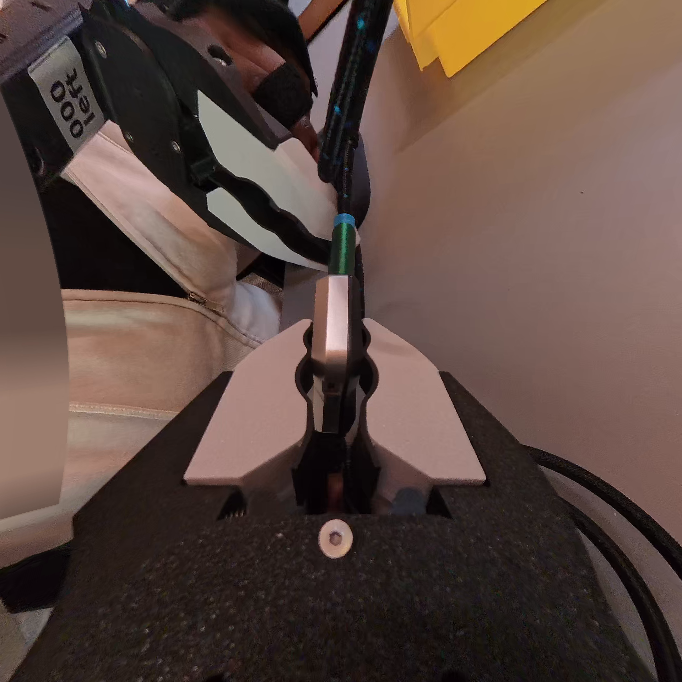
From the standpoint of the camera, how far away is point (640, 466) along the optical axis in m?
0.13

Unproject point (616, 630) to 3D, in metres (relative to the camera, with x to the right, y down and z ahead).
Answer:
(0.042, 0.044, 0.044)

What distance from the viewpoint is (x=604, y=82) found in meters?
0.19

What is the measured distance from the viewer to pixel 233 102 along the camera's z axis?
0.12 metres

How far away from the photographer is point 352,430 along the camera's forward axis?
21.9 centimetres

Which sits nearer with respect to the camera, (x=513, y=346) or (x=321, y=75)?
(x=513, y=346)

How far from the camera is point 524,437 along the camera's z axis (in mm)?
160

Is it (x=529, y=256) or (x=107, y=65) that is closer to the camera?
(x=107, y=65)

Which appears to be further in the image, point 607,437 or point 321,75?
point 321,75

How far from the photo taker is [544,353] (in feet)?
0.54

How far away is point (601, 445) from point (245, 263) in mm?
490

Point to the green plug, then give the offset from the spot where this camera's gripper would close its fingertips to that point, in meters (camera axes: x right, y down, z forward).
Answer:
(341,247), offset (0.002, -0.031, -0.024)

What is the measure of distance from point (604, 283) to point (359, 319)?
14.9 centimetres

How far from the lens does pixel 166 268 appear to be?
0.24 meters

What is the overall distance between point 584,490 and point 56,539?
1.056 feet

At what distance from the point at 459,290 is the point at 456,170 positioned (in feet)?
0.37

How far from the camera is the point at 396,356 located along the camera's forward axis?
102 mm

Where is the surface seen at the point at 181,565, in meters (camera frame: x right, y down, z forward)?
(-0.026, 0.036, 0.046)
